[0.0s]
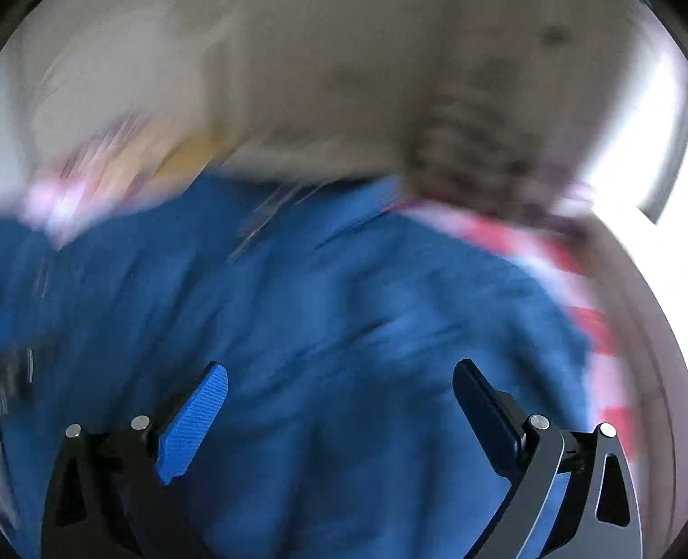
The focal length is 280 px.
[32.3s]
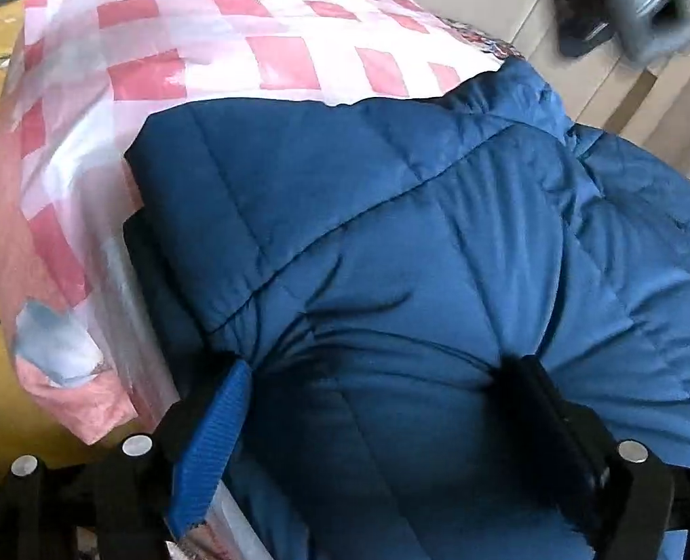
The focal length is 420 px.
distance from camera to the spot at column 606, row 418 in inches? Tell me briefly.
Approximately 3.8 inches.
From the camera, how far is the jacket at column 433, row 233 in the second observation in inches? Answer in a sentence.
That's 4.8 inches.
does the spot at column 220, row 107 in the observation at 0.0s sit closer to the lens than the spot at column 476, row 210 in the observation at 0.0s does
no
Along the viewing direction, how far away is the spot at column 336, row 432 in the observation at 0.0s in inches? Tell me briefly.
4.4 inches, roughly.
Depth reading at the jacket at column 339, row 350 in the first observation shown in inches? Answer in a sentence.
The depth is 5.4 inches.
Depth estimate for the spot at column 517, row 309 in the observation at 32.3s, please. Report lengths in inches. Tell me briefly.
About 4.6 inches.
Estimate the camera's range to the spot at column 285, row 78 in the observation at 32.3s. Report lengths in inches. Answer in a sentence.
The spot at column 285, row 78 in the observation at 32.3s sits about 11.4 inches away.
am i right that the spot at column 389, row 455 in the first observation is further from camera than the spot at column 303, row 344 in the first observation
no
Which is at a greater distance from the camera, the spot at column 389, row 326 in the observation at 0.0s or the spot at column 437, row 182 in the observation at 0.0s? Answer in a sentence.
The more distant is the spot at column 437, row 182 in the observation at 0.0s.
